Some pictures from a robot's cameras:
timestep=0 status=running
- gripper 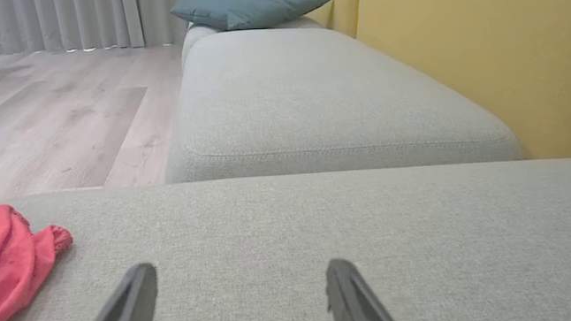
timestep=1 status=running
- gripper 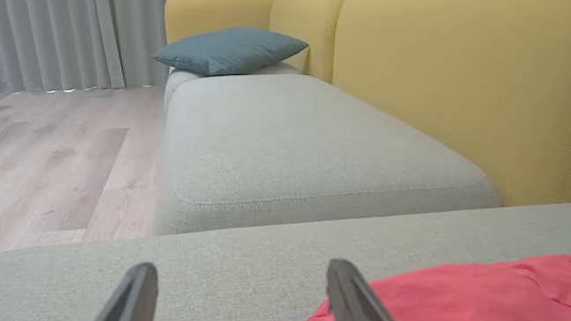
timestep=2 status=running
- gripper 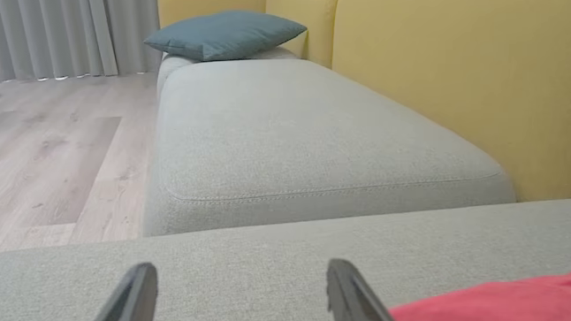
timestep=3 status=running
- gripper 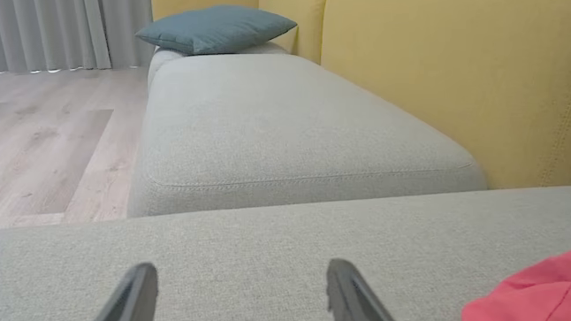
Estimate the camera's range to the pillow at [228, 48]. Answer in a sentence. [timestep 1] Its depth is about 1.754 metres.
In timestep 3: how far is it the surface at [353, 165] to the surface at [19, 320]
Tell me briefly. Around 0.500 metres, point to point.
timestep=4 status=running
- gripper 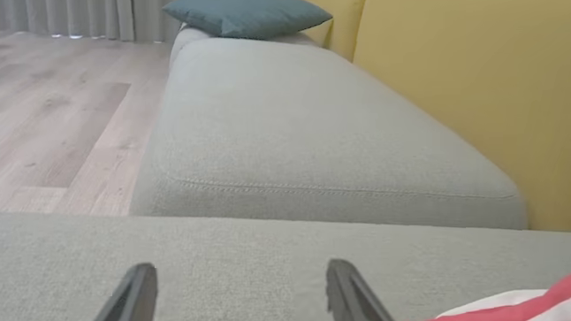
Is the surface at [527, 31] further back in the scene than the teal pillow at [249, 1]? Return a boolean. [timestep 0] false
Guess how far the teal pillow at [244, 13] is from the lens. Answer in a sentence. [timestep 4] I'd estimate 1.607 metres.
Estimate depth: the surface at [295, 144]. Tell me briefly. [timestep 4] Depth: 0.634 metres.
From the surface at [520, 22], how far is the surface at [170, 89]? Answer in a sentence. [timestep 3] It's about 0.726 metres.
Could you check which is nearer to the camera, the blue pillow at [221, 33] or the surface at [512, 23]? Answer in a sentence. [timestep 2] The surface at [512, 23] sits closer.
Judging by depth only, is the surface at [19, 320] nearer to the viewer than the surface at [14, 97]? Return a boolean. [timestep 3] true
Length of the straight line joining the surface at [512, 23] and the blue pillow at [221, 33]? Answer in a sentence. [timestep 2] It's about 1.105 metres.
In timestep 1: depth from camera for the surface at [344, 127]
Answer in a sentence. It's 0.912 metres away.
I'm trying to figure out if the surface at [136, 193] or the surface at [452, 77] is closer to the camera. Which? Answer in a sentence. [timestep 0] That would be the surface at [136, 193].
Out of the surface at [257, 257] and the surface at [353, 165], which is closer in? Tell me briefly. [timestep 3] The surface at [257, 257], it seems.
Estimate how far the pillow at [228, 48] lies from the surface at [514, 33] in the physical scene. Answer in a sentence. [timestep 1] It's about 1.157 metres.
